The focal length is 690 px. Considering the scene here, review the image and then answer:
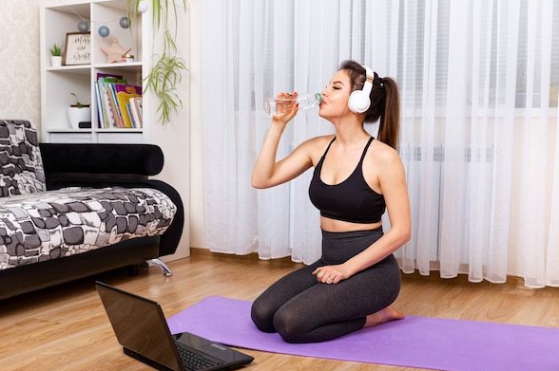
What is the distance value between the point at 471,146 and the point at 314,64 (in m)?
0.84

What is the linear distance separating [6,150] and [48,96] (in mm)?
619

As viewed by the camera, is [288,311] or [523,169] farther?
[523,169]

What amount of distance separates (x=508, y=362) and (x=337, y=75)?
3.58 ft

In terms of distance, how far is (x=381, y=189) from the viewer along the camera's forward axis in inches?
91.1

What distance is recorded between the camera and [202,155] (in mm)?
3800

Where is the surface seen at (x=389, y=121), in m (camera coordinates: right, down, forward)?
(0.39, -0.22, 2.43)

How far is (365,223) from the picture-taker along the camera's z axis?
93.0 inches

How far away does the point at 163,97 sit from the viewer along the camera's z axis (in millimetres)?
3623

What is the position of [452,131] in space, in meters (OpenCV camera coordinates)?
(0.77, -0.24, 3.06)

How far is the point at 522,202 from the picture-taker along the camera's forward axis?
303cm

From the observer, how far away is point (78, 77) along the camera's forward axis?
158 inches

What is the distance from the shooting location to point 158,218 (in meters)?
3.11

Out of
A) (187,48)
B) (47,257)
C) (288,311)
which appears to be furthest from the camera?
(187,48)

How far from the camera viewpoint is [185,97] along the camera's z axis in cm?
379

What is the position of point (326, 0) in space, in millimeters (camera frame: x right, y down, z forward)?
(223, -879, 3286)

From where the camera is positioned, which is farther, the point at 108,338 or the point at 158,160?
the point at 158,160

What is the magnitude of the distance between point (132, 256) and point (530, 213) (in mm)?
1757

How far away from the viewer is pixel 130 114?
3643 millimetres

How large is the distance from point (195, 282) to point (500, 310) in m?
1.34

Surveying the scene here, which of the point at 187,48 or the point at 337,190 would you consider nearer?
the point at 337,190

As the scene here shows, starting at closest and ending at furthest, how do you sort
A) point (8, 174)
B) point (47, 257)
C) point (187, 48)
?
point (47, 257) → point (8, 174) → point (187, 48)

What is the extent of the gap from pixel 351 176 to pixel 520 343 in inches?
30.3
